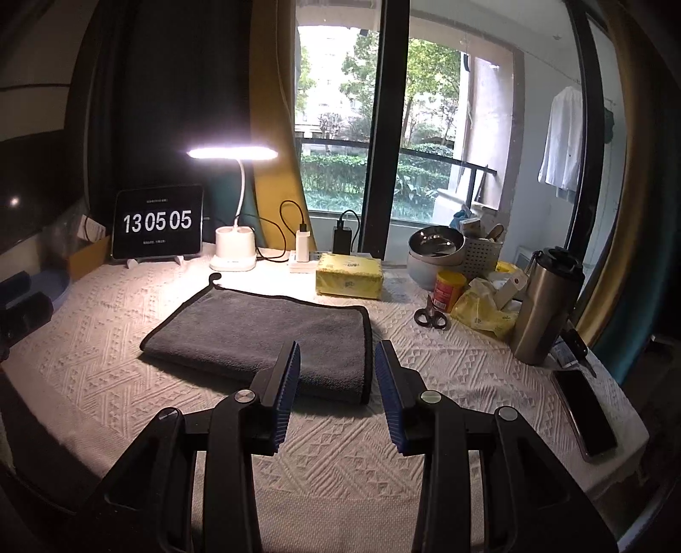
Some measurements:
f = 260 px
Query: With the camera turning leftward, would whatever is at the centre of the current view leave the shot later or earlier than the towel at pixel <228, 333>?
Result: Earlier
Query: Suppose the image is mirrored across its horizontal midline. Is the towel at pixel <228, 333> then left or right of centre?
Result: Left
